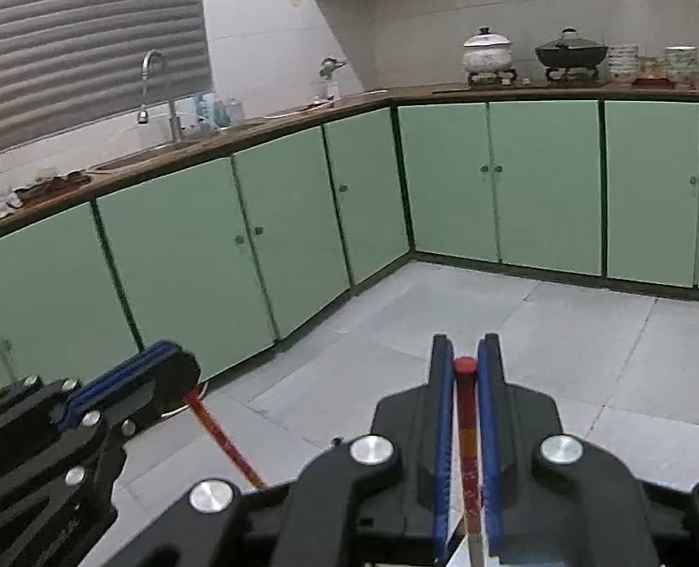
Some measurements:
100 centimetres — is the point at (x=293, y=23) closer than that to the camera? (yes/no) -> No.
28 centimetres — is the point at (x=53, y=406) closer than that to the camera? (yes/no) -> Yes.
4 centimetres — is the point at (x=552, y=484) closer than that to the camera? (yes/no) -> No.
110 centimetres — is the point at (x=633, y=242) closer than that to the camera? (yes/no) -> No.
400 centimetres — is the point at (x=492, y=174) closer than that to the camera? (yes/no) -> Yes.
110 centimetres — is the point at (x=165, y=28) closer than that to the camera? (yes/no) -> No.
